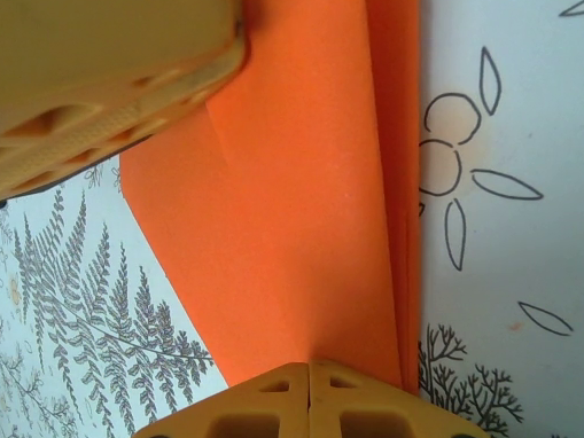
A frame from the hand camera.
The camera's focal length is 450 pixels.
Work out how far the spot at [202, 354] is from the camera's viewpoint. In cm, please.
about 12.5cm
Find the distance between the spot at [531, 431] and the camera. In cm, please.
about 6.6cm
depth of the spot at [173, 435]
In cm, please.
about 6.5cm
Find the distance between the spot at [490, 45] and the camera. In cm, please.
about 6.4cm
